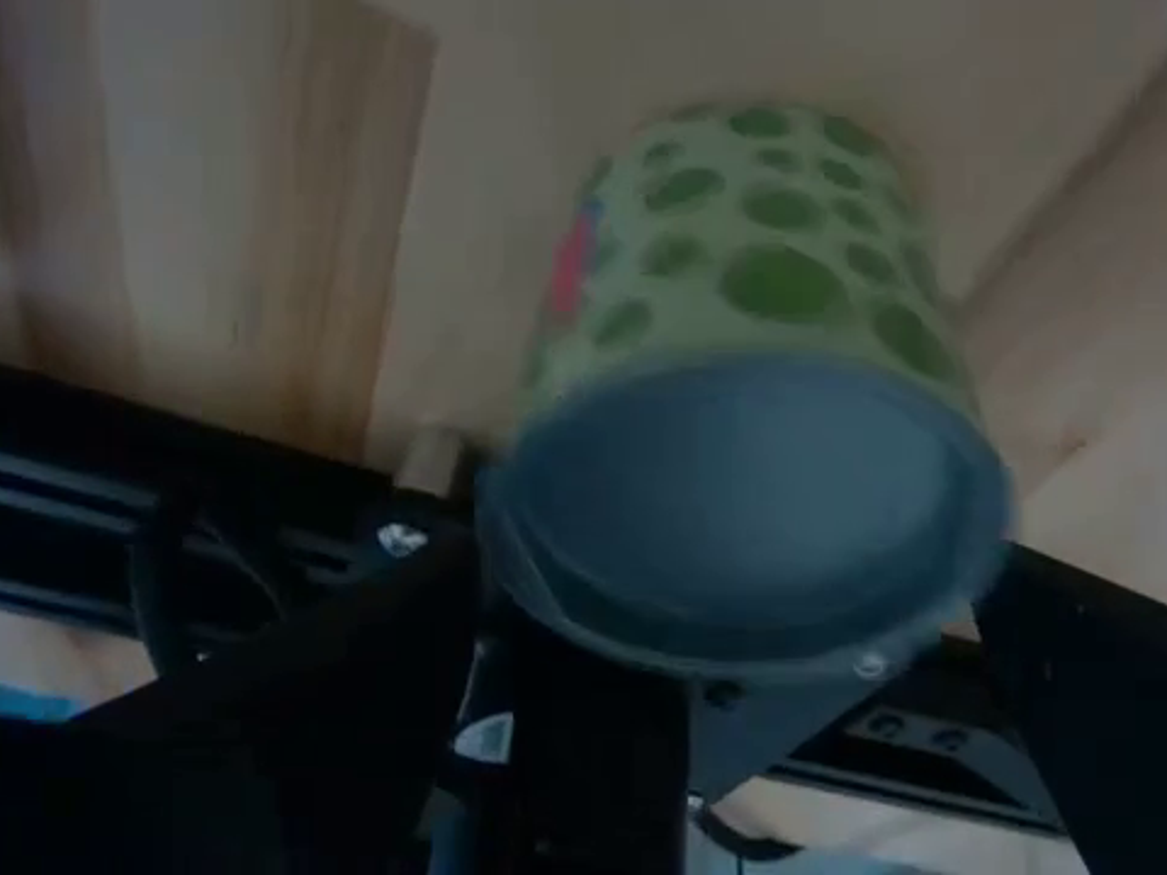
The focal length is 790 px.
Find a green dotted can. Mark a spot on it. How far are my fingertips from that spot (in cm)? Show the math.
Where the fingertips would meet: pixel (747, 582), depth: about 11.0 cm
Green dotted can: pixel (752, 460), depth: about 9.1 cm
Forward = object depth - fingertip depth = 9.1 - 11.0 = -1.9 cm
Right of the fingertips: about -0.1 cm
Down from the fingertips: about -1.7 cm
Distance = sqrt(forward^2 + right^2 + down^2) = sqrt((-1.9)^2 + (-0.1)^2 + (-1.7)^2) = 2.6 cm
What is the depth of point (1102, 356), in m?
0.143
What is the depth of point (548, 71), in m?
0.111
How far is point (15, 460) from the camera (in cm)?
15.5
